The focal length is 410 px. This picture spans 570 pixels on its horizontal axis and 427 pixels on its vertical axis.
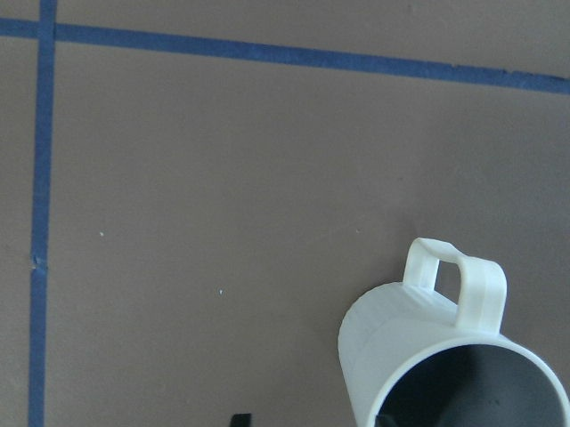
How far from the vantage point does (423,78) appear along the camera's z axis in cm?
24.0

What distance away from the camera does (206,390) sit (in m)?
0.257

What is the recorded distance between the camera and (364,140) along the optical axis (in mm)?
243

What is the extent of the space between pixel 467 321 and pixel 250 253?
12.7 centimetres

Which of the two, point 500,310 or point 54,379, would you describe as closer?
point 500,310

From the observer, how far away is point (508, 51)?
0.785 ft

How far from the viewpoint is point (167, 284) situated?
0.821 ft

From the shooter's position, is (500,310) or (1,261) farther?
(1,261)

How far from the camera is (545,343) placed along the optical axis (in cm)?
25.6

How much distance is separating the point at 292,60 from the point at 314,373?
7.42 inches

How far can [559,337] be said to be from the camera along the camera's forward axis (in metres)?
0.256

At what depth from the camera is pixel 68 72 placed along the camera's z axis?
238 millimetres

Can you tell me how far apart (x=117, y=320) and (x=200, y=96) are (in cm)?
14.4

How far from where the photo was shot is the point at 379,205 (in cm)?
24.7

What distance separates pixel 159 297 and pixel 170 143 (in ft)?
0.304

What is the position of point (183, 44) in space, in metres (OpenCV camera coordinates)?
(-0.058, -0.098, 0.237)

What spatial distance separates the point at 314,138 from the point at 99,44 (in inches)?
5.31

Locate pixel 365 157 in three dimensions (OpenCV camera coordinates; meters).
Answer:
(0.047, -0.034, 0.244)

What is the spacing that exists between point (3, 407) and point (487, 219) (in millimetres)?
320

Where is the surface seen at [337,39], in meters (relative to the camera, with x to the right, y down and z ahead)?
(0.030, -0.101, 0.238)
